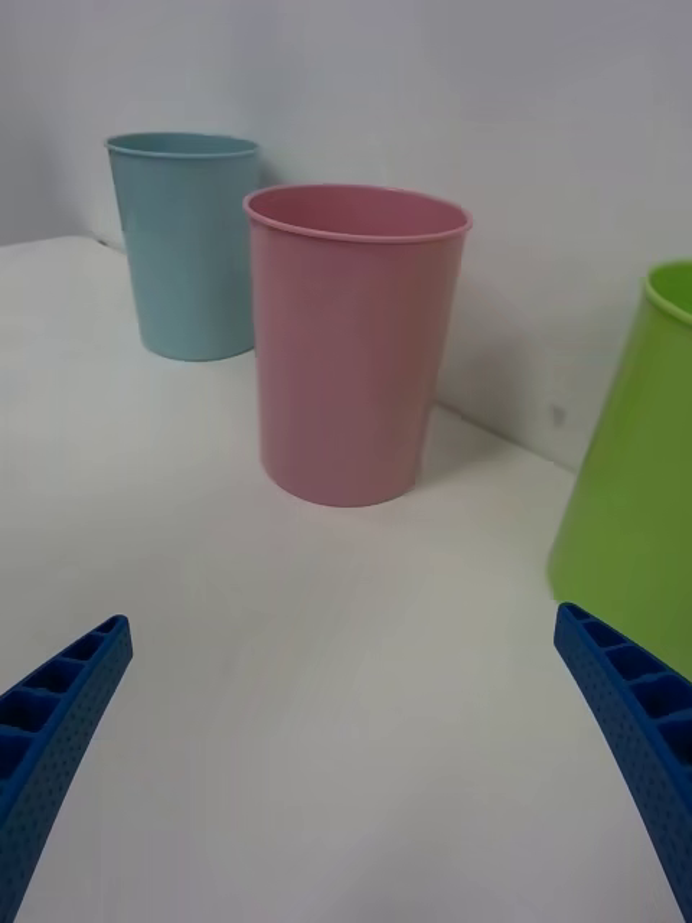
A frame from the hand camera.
Q1. What's the actual width across the pink bin at (359, 346)? Answer in cm. Format: JSON
A1. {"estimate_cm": 14.3}

Q2. Give an estimate of the overall length of the pink bin at (359, 346). Answer in cm. Format: JSON
A2. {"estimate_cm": 26.6}

Q3. Tell me the distance from the viewpoint to the green bin at (635, 476). Answer in cm. Format: JSON
A3. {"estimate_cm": 31.2}

Q4. Compute the depth of the pink bin at (359, 346) in camera coordinates. Answer in cm. Format: JSON
A4. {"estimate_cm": 38.6}

